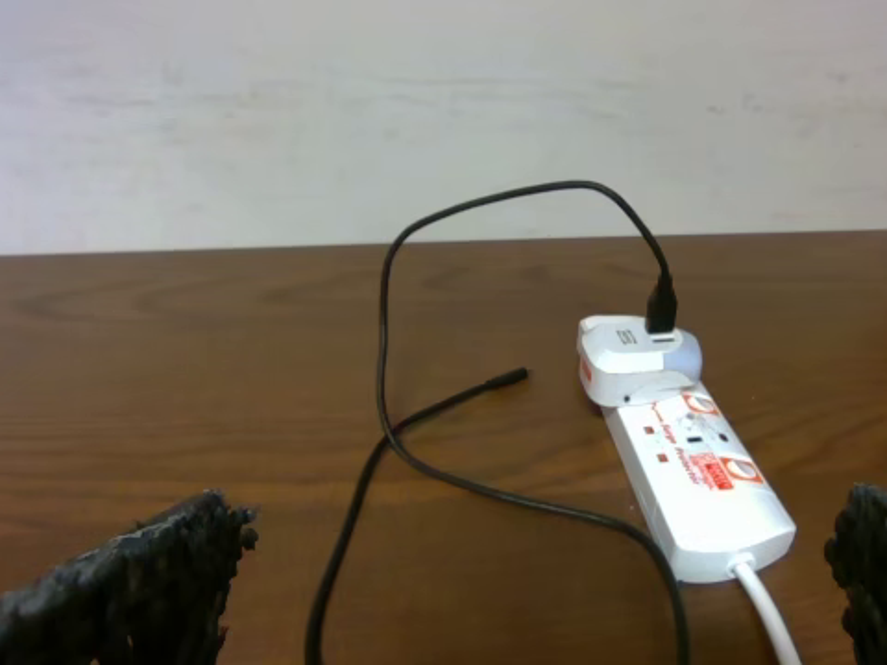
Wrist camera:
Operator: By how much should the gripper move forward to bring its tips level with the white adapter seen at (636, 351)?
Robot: 24.1 cm.
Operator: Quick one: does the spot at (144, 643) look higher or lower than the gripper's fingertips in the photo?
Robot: Lower.
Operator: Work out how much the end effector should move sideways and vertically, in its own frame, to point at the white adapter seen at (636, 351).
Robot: 6.4 cm to the right, then 8.6 cm down.
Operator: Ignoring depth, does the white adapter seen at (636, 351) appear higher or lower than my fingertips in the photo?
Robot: Higher.
